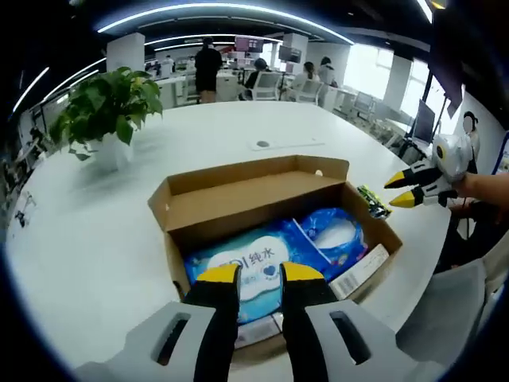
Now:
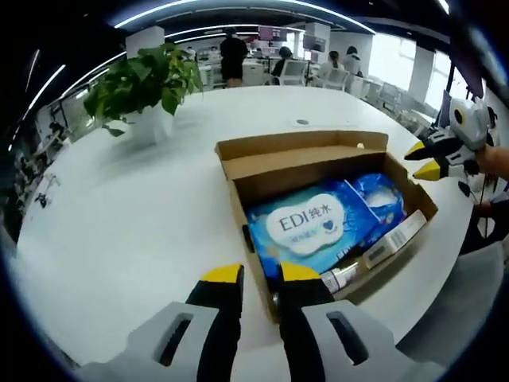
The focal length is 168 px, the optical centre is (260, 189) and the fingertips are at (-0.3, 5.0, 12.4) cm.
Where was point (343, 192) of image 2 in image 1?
[290, 233]
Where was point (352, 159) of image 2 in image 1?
[303, 196]
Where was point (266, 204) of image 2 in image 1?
[206, 248]
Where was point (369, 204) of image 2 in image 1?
[318, 246]
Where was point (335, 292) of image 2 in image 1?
[274, 335]
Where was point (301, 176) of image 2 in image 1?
[244, 218]
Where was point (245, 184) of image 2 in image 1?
[185, 230]
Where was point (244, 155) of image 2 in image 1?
[193, 190]
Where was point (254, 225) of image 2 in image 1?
[196, 269]
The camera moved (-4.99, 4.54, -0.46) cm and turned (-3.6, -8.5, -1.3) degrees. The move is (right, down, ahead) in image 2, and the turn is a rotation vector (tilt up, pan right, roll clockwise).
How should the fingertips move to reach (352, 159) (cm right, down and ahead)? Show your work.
Same point in image 1: (303, 196)
Lens distortion: too large to triangulate
Depth by eye ≈ 23.3 cm
Right of the camera ≈ 14.4 cm
Down from the camera ≈ -4.7 cm
From the fingertips = (right, down, depth) - fingertips = (14.4, -4.7, 23.3) - (-0.3, 5.0, 12.4) = (14.7, -9.7, 10.9) cm
Between the fingers? no
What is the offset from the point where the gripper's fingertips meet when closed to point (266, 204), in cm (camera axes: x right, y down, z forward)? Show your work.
Same point in image 1: (206, 248)
Lens distortion: too large to triangulate
Depth by eye ≈ 22.7 cm
Right of the camera ≈ 0.7 cm
Down from the camera ≈ 1.9 cm
From the fingertips = (right, down, depth) - fingertips = (0.7, 1.9, 22.7) - (-0.3, 5.0, 12.4) = (1.0, -3.1, 10.3) cm
Between the fingers? no
